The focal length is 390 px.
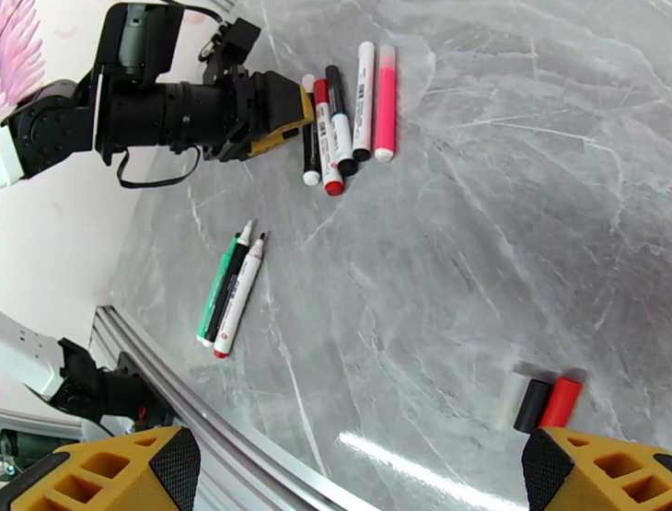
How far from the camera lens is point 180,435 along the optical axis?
3.35 inches

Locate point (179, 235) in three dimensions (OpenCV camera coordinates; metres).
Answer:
(-0.217, -0.028, 0.507)

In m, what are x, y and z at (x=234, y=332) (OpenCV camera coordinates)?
(-0.101, 0.076, 0.372)

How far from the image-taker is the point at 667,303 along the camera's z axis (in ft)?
0.524

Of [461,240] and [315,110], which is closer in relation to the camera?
[461,240]

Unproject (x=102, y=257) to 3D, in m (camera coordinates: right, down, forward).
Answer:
(-0.471, 0.002, 0.675)

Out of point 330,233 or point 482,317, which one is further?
point 330,233

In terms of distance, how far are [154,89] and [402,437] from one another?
1.064 ft

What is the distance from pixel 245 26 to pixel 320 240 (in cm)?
23.4

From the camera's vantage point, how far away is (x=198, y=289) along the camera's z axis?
17.37 inches

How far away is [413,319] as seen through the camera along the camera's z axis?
0.868 ft

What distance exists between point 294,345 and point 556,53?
330mm

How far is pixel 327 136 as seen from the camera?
34.7 cm

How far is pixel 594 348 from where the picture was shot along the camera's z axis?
0.604 feet

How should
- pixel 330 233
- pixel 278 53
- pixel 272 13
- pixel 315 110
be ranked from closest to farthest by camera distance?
pixel 330 233 < pixel 315 110 < pixel 278 53 < pixel 272 13

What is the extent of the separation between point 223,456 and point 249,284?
0.594ft

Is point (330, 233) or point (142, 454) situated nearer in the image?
point (142, 454)

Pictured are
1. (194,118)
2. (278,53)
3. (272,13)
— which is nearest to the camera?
(194,118)

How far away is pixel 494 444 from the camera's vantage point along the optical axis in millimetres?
205

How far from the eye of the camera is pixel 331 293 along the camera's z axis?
0.316 m

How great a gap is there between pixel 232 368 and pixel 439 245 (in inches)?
9.26

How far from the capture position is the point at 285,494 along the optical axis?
0.289 metres

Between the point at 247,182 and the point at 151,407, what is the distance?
315 millimetres
